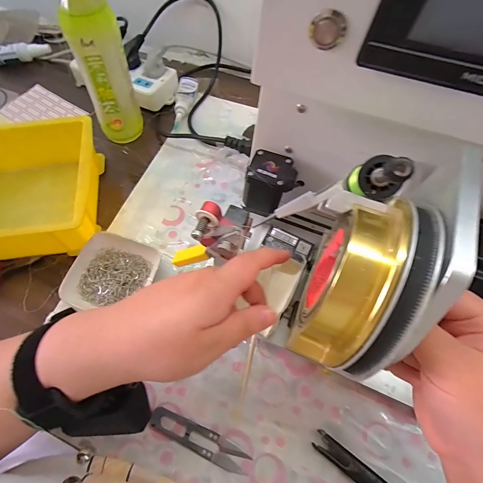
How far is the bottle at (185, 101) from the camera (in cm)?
49.2
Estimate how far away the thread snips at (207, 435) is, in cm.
27.9
